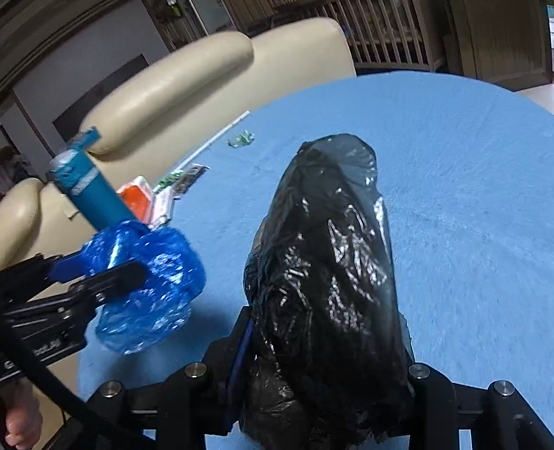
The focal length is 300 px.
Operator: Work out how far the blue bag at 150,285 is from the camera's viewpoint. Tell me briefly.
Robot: Roughly 0.157 m.
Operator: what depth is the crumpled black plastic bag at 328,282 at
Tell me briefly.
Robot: Somewhere near 0.075 m.
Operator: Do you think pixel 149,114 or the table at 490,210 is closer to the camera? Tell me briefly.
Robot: It looks like the table at 490,210 is nearer.
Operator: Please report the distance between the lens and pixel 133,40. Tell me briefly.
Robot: Pixel 133,40 sits about 3.160 m away.
